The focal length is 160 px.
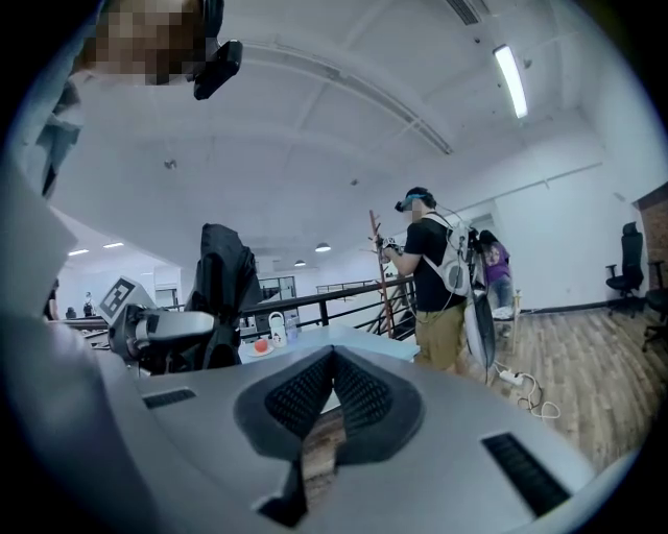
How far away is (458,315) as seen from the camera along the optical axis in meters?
0.734

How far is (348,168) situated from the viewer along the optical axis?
3301 mm

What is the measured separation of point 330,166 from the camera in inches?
124.43

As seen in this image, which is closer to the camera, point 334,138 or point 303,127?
point 303,127

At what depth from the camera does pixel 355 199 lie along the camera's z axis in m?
4.752

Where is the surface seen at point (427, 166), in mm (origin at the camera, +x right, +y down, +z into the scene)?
(2169, -2378, 3030)

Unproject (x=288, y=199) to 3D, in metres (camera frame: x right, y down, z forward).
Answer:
(-1.328, -1.894, 4.131)

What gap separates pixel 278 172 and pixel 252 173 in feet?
1.876

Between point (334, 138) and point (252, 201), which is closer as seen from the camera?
point (334, 138)

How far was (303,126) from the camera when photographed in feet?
6.811

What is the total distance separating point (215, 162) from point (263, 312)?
3171 mm

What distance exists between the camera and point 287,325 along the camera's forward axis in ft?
3.052

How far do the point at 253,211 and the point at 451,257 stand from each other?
485.0 centimetres

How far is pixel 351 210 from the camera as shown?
5.181 m

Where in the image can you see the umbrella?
(224, 283)

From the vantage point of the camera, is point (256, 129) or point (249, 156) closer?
point (256, 129)

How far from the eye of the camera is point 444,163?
8.901 feet

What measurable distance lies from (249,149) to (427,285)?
340.3cm
